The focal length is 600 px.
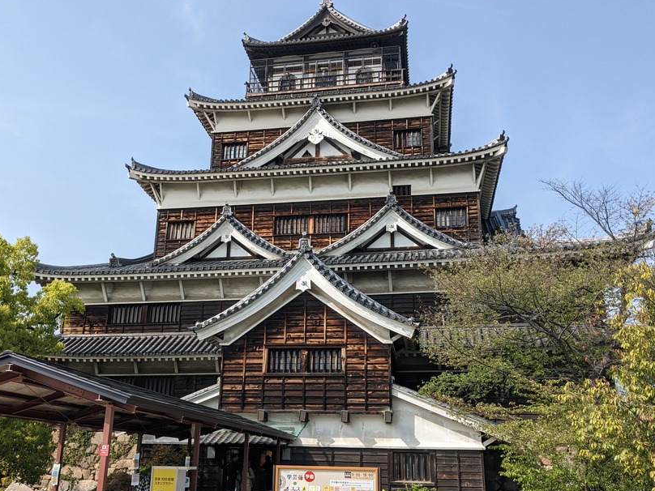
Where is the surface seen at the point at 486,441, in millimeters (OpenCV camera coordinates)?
(4721, 5807, 17794)

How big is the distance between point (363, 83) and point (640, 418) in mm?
25620

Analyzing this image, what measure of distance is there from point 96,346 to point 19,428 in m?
7.98

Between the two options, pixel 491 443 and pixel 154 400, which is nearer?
pixel 154 400

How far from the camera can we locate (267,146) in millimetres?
29801

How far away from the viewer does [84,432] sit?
76.5 ft

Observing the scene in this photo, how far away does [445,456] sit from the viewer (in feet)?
59.6

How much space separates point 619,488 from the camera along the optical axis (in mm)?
12759

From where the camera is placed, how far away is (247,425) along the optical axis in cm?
1453

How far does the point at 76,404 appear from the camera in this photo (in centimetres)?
1284

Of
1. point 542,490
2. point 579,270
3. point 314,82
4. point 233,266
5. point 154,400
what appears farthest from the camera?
point 314,82

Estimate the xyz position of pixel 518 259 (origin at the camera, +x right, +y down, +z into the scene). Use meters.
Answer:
(5.57, 0.42, 17.77)

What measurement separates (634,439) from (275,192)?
20718 millimetres

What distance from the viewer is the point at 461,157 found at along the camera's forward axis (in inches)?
1052

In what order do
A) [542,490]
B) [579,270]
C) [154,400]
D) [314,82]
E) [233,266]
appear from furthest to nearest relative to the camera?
[314,82]
[233,266]
[579,270]
[542,490]
[154,400]

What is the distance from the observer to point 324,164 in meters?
27.8

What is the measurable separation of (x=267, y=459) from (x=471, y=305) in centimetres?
867

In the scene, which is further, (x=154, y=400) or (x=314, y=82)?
(x=314, y=82)

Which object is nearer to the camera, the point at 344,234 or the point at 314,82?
the point at 344,234

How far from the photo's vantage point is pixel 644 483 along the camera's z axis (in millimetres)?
11848

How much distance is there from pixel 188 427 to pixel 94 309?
11.5 metres

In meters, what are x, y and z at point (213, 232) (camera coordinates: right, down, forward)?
(-5.07, -0.56, 26.71)

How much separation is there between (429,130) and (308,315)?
14.7 meters
